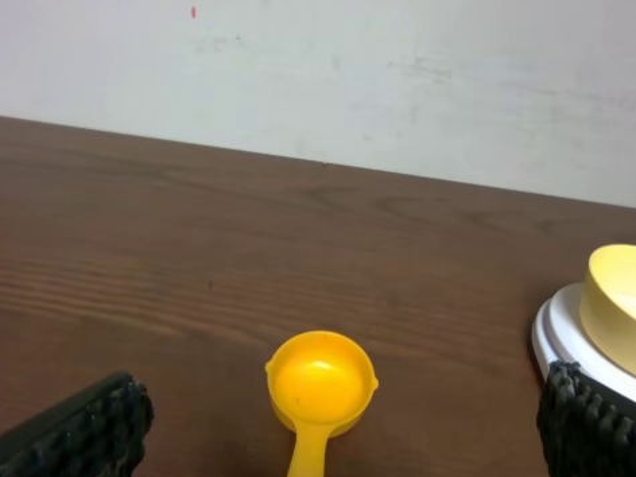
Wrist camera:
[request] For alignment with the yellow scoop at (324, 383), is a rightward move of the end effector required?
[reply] No.
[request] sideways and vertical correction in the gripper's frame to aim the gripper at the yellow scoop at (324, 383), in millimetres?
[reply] 14 mm to the left / 133 mm down.
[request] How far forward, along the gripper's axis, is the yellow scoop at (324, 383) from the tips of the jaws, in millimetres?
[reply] 143 mm.
